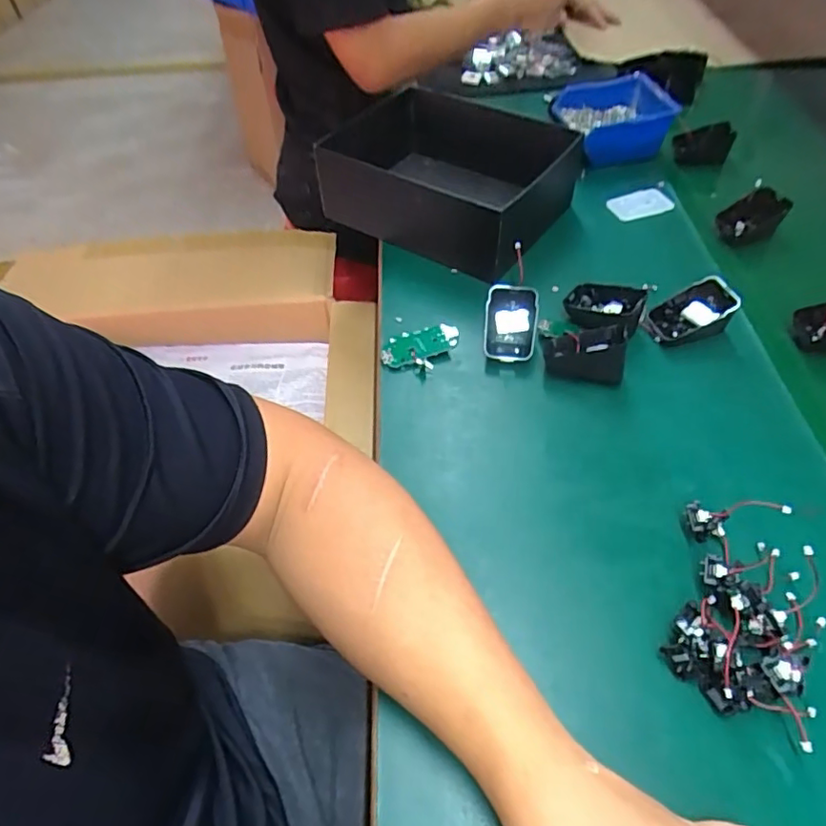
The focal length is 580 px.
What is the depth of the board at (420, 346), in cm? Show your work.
Endpoints: (381, 358), (458, 340)
Actual size ≈ 7.5 cm
Size in pixels = √((458 − 381)² + (358 − 340)²) = 79 px
Distance = focal length × actual size / size in pixels = 580 × 7.5 / 79 = 55.1 cm
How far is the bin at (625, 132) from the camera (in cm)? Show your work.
Endpoints: (553, 119), (669, 95)
Actual size ≈ 14.9 cm
Size in pixels = √((669 − 553)² + (119 − 95)²) = 118 px
Distance = focal length × actual size / size in pixels = 580 × 14.9 / 118 = 73.2 cm
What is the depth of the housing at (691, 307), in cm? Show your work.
Endpoints: (653, 339), (734, 291)
Actual size ≈ 8.6 cm
Size in pixels = √((734 − 653)² + (339 − 291)²) = 94 px
Distance = focal length × actual size / size in pixels = 580 × 8.6 / 94 = 53.1 cm
